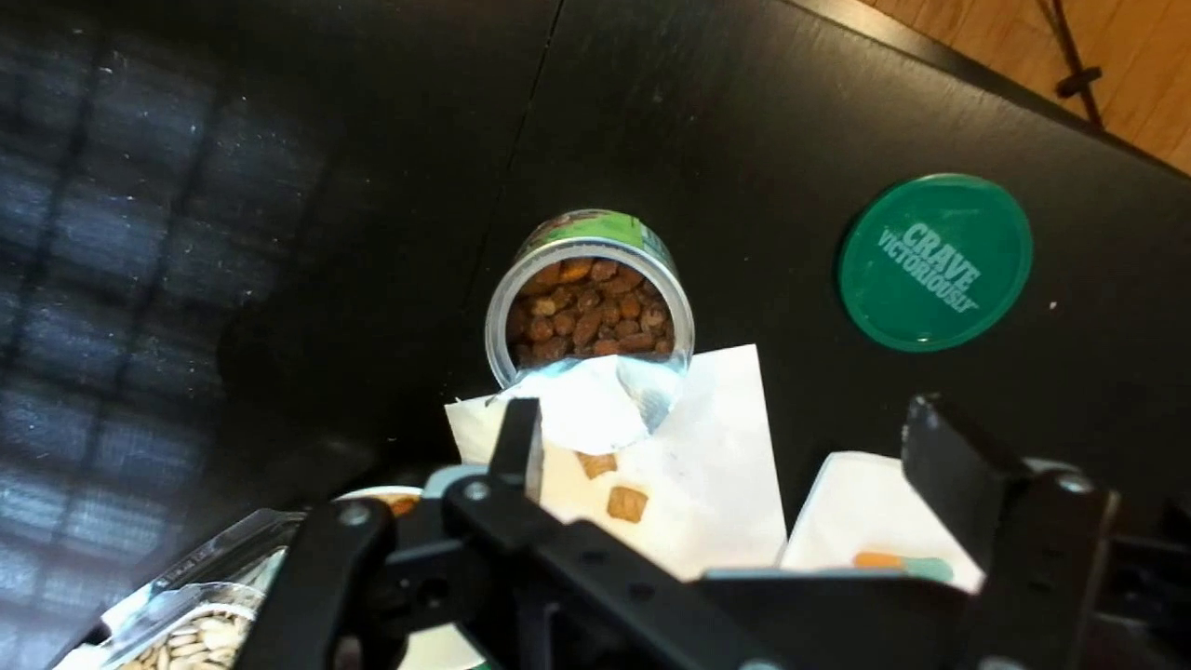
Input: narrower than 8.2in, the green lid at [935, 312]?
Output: Yes.
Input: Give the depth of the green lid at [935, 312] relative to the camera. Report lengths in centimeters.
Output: 33.1cm.
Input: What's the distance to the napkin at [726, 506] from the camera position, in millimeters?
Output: 381mm.
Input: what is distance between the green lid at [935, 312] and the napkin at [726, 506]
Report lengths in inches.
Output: 5.9in.
